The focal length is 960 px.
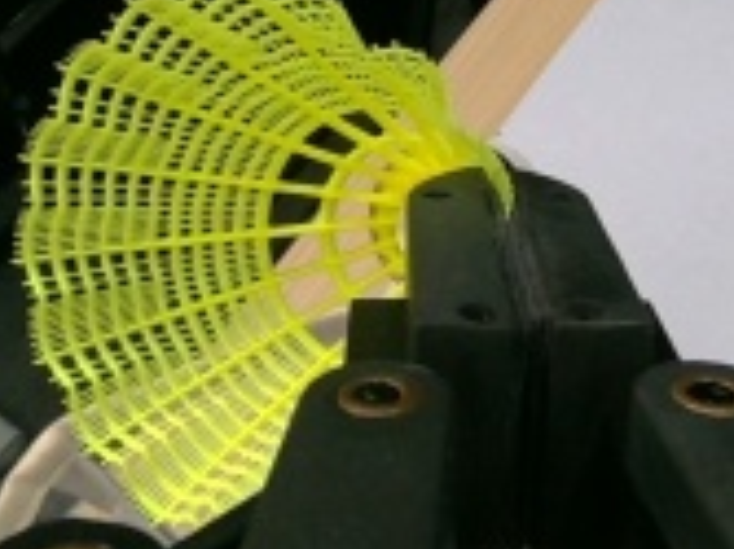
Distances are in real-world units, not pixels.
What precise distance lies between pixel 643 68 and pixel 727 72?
0.047 meters

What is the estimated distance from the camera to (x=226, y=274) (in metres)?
0.168

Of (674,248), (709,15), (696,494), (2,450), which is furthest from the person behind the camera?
(2,450)

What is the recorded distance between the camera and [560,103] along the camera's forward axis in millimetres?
543

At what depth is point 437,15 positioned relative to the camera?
169.2 cm

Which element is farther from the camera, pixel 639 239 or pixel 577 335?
pixel 639 239

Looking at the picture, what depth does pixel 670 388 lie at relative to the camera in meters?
0.076

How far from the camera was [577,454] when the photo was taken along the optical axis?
85mm

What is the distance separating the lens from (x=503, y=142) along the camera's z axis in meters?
0.540

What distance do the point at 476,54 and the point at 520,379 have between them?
1.858ft

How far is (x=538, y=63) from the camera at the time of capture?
60.0 cm

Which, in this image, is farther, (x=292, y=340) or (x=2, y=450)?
(x=2, y=450)

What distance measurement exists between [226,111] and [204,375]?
0.149ft

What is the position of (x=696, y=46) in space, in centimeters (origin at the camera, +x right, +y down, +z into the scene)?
(18.9, -13.1, 53.1)

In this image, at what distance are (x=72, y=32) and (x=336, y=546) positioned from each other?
1367 millimetres

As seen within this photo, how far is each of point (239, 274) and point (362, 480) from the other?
0.104 metres

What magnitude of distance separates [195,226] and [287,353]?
27 mm

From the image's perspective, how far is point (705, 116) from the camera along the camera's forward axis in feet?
1.622

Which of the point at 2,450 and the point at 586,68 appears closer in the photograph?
the point at 586,68

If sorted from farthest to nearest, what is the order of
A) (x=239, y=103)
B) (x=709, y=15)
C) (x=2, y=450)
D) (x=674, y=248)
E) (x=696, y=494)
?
(x=2, y=450), (x=709, y=15), (x=674, y=248), (x=239, y=103), (x=696, y=494)

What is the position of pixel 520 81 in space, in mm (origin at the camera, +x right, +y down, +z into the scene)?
(97, -122, 593)

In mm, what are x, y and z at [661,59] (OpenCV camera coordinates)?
(169, -123, 534)

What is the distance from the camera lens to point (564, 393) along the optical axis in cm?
8.4
